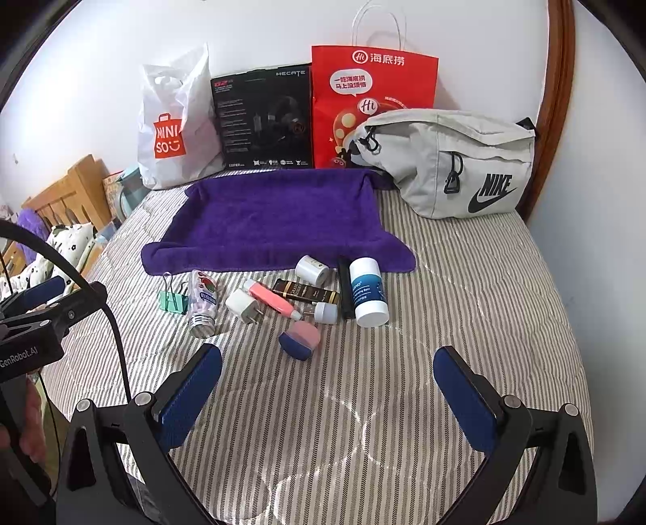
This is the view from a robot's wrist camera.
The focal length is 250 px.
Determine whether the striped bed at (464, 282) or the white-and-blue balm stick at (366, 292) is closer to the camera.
the white-and-blue balm stick

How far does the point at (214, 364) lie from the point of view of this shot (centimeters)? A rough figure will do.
10 centimeters

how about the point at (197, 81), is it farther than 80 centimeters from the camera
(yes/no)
no

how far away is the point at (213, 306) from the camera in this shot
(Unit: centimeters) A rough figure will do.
27 centimeters

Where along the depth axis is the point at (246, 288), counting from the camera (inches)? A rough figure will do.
12 inches

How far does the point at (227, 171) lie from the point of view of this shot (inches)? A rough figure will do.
21 inches

